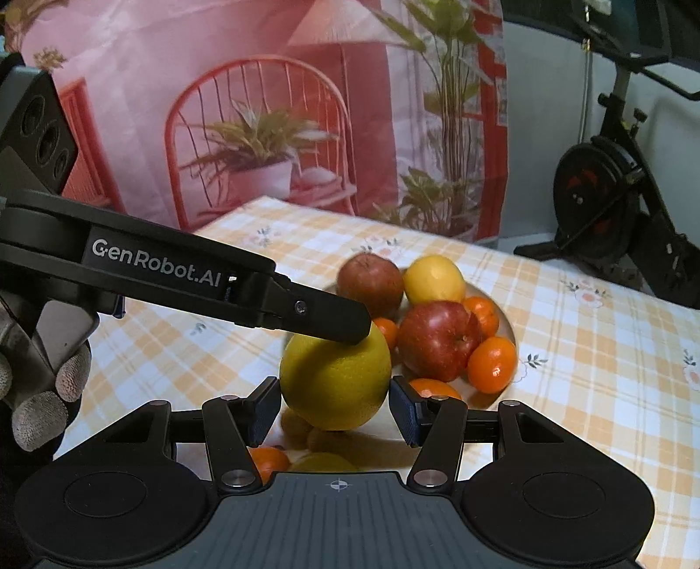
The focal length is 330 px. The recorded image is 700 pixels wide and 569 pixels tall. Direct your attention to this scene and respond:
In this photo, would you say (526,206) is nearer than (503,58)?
No

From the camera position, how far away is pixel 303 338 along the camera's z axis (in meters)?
0.135

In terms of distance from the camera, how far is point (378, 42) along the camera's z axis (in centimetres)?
54.7

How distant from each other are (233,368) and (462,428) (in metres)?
0.252

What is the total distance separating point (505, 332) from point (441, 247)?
198mm

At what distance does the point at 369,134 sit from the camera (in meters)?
0.685

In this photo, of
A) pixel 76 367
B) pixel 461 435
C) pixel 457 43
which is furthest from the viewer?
pixel 457 43

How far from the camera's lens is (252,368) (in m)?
0.288

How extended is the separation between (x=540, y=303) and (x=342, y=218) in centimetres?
33.6

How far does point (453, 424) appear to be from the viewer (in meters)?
0.078

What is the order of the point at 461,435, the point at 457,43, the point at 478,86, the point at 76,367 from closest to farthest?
the point at 461,435
the point at 76,367
the point at 457,43
the point at 478,86

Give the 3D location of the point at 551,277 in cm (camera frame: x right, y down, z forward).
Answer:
(26.4, -3.5, 33.5)

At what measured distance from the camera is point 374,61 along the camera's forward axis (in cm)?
57.4

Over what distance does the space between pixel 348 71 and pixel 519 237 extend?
1.122 meters

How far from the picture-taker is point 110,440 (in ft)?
0.200

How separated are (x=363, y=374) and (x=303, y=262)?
12.19 inches

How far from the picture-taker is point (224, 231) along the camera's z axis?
54.2 cm

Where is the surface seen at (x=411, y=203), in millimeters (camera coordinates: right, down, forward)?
(200, -272, 825)

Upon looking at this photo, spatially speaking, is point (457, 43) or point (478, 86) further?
point (478, 86)

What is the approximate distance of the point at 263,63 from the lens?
1.692 ft

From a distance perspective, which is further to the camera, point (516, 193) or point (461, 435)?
point (516, 193)

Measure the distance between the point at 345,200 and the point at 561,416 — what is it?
68.3 cm

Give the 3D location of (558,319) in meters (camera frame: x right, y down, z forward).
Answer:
(0.229, 0.014, 0.279)
